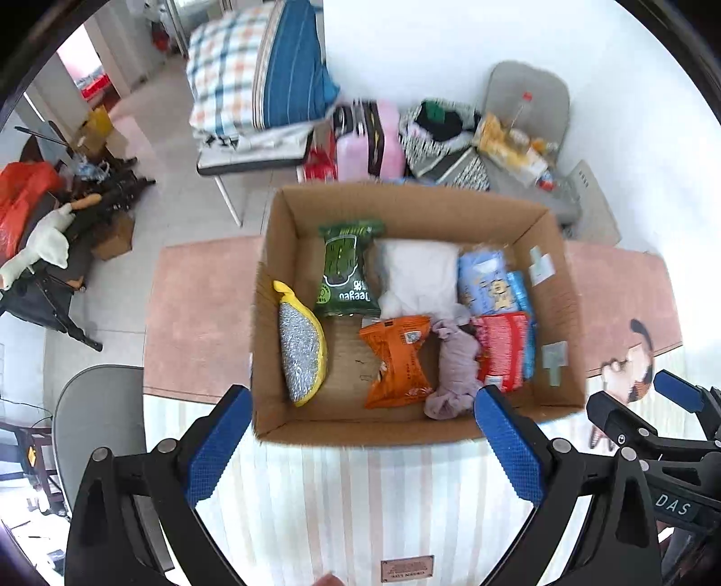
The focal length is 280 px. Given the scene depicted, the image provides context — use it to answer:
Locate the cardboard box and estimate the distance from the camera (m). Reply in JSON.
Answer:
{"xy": [559, 289], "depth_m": 0.273}

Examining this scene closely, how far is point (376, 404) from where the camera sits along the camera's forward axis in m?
0.30

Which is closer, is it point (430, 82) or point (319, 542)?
point (319, 542)

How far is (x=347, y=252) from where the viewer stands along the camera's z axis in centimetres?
30.0

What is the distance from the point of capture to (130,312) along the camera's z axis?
1047 millimetres

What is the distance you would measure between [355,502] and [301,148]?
0.94 meters

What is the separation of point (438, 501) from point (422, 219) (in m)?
0.36

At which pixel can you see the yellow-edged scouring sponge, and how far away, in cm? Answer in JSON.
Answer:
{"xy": [301, 345], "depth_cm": 27.7}

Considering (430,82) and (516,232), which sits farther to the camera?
(430,82)

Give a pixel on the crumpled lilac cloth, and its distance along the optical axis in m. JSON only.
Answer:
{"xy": [455, 370], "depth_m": 0.281}

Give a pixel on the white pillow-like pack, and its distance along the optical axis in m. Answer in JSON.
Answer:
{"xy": [417, 275], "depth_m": 0.299}

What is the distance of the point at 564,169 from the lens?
0.81 meters

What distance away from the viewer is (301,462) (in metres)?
0.29

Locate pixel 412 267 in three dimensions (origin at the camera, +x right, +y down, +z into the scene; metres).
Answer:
(0.056, -0.043, 0.301)

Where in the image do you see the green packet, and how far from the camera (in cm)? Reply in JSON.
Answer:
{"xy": [347, 271], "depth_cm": 29.6}

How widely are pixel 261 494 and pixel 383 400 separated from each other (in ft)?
0.67

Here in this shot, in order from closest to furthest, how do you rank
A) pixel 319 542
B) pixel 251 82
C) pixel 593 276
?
pixel 319 542
pixel 593 276
pixel 251 82

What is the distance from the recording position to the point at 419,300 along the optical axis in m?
0.29

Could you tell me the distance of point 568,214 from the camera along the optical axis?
774 mm

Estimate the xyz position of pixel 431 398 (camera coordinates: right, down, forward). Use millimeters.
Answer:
(76, 101, 285)

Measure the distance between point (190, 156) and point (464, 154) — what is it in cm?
161.0

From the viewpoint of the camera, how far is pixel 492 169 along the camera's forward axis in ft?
2.62

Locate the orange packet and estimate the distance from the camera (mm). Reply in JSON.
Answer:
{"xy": [397, 361], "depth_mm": 274}
